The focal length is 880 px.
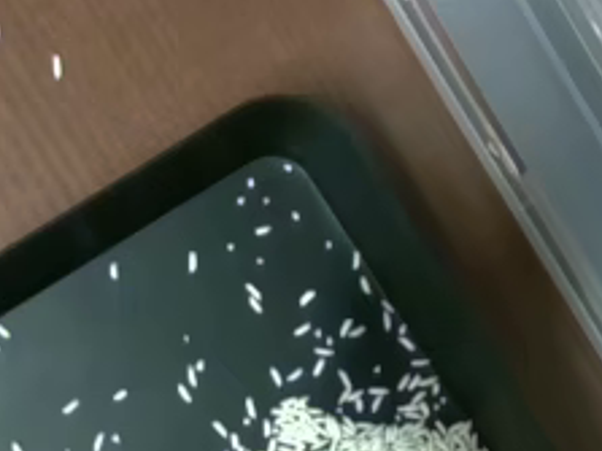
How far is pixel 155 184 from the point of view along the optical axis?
285mm

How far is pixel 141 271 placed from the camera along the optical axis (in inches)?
11.47

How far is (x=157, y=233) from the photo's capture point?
0.963 feet

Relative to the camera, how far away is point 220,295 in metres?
0.294

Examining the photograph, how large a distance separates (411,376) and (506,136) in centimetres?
9.1

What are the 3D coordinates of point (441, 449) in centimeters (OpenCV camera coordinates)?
(4.9, 7.8, 29.8)

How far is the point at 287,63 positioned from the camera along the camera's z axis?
1.023ft

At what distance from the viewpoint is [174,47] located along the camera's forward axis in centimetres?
30.8

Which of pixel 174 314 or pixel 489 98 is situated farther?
pixel 489 98

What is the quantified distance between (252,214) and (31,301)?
7.7 cm

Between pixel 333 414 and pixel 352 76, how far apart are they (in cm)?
11.7

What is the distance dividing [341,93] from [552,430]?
0.141 meters

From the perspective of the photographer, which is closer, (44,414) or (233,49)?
(44,414)

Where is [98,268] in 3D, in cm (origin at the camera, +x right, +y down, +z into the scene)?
(-6.5, 1.5, 29.0)

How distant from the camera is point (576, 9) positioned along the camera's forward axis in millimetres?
224

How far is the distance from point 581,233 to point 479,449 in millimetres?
83

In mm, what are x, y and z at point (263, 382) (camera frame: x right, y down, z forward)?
(-12, 53, 292)

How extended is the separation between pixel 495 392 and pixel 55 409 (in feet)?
0.488

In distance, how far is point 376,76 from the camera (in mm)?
315

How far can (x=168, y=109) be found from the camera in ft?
0.998
